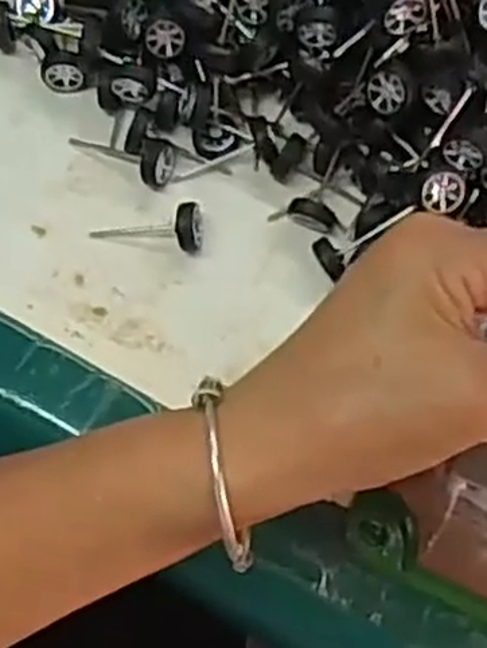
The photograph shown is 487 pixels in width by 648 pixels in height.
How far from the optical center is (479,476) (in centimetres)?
33.1

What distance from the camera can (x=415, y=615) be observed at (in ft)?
1.141

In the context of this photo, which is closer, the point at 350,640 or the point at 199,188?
the point at 350,640

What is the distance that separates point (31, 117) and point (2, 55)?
0.033 meters

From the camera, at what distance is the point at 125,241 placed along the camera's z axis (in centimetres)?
39.6

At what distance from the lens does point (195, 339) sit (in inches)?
14.93

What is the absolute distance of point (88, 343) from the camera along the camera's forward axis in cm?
37.8

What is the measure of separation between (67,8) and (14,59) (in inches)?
1.29

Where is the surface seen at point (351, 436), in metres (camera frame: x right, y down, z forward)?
(0.030, 0.032, 0.259)

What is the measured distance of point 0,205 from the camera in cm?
39.8

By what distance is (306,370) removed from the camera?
0.878 ft

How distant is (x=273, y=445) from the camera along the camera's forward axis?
0.859 feet

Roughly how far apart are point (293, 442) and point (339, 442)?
1.3 cm

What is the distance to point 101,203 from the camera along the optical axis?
0.401 metres

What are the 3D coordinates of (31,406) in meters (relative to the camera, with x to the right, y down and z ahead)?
(-0.086, 0.034, 0.372)

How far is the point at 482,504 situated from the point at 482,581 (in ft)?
0.089

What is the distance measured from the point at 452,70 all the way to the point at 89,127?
0.155 meters

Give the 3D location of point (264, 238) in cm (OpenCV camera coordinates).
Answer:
(0.9, -3.6, 39.7)

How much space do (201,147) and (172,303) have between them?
72mm
